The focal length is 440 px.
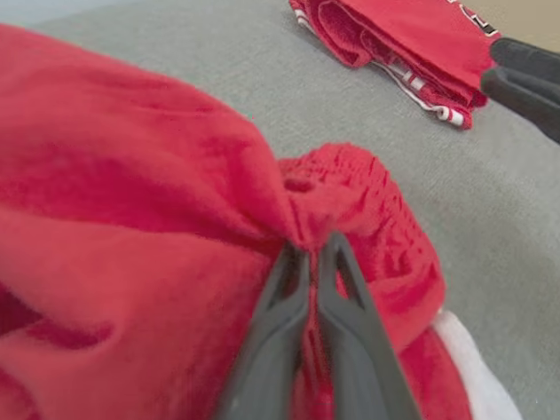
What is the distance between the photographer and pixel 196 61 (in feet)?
1.065

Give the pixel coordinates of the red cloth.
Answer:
(79, 247)

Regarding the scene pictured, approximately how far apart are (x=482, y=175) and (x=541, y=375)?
5.55 inches

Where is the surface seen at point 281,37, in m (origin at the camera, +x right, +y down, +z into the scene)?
(0.002, -0.149, 0.373)

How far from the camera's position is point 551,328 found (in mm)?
235

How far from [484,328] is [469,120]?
0.174 metres

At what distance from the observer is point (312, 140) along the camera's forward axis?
0.931 feet

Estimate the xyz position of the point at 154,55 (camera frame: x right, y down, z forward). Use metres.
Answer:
(-0.091, -0.113, 0.320)

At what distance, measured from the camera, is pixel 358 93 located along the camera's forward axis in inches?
13.23

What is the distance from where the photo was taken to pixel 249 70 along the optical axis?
1.076 feet

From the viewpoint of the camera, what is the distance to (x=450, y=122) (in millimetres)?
335

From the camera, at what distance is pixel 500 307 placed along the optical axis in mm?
234

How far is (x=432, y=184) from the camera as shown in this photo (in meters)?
0.284
